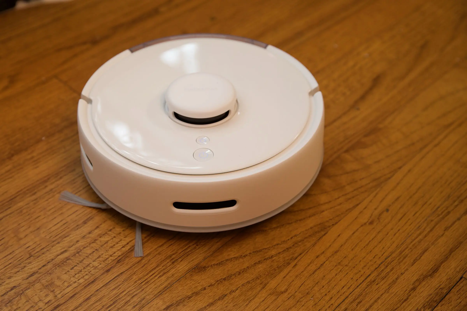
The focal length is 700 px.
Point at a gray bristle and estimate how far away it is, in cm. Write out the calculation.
Location: (81, 201)
Opposite edges: (60, 195), (110, 208)
Size in the image = √((110 - 60)² + (208 - 195)²) = 52 px
Real size ≈ 5.4 cm
Distance from the camera = focal length · real size / size in the image = 700 · 5.4 / 52 = 72.7 cm
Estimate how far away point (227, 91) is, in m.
0.70
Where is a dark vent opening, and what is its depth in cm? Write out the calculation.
Location: (205, 205)
Opposite edges: (174, 206), (236, 203)
Size in the image = √((236 - 174)² + (206 - 203)²) = 62 px
Real size ≈ 6.1 cm
Distance from the camera = focal length · real size / size in the image = 700 · 6.1 / 62 = 68.9 cm
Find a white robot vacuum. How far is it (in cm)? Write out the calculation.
Location: (201, 132)
Opposite edges: (80, 136), (322, 128)
Size in the image = √((322 - 80)² + (136 - 128)²) = 242 px
Real size ≈ 24.0 cm
Distance from the camera = focal length · real size / size in the image = 700 · 24.0 / 242 = 69.4 cm
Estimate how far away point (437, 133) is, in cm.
81.5
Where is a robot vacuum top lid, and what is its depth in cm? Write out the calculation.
Location: (201, 105)
Opposite edges: (93, 108), (309, 103)
Size in the image = √((309 - 93)² + (108 - 103)²) = 216 px
Real size ≈ 21.9 cm
Distance from the camera = focal length · real size / size in the image = 700 · 21.9 / 216 = 71.0 cm
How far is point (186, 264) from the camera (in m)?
0.68
